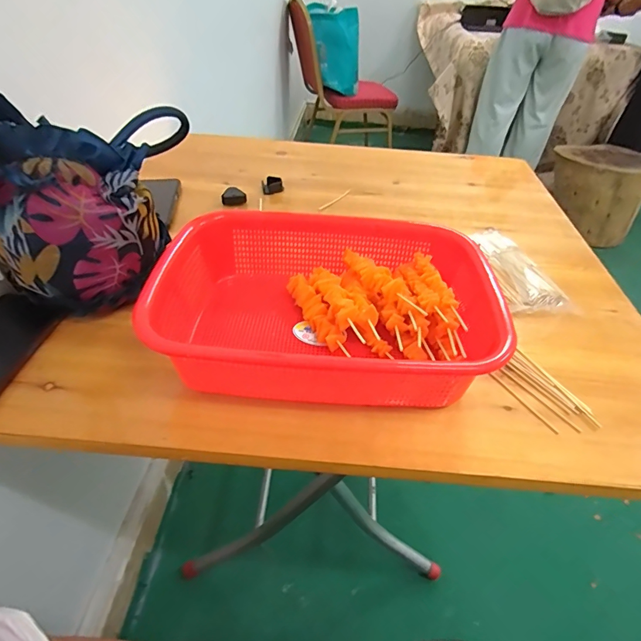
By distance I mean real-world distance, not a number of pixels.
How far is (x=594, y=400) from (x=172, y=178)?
692 millimetres

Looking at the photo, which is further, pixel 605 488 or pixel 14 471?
pixel 14 471

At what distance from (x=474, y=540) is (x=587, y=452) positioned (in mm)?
827

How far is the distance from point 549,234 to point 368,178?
1.103 ft

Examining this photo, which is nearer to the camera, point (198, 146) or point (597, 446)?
point (597, 446)

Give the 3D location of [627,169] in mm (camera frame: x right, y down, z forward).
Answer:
(1378, -673, 1873)

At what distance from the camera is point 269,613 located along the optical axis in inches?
34.69

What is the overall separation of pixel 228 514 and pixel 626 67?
2616 millimetres

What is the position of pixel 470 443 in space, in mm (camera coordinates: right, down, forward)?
(136, 112, 374)

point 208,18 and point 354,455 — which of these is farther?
point 208,18

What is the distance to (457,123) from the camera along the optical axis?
7.322 ft

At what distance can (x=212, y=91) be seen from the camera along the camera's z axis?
1934mm

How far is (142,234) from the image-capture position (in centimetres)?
45.5

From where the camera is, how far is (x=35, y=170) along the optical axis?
1.302 ft

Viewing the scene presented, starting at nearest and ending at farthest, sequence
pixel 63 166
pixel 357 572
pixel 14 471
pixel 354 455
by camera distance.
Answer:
pixel 354 455 < pixel 63 166 < pixel 14 471 < pixel 357 572

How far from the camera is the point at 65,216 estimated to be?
0.399 meters

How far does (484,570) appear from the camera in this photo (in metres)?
1.012

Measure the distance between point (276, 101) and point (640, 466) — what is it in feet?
7.489

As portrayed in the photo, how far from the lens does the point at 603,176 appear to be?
187.9 cm

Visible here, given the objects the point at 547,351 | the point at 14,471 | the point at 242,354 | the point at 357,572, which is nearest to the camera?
the point at 242,354

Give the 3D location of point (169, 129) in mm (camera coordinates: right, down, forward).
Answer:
(-178, -225, 507)

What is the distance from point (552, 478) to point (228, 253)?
0.413 metres

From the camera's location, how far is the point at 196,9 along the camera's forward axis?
1596 mm
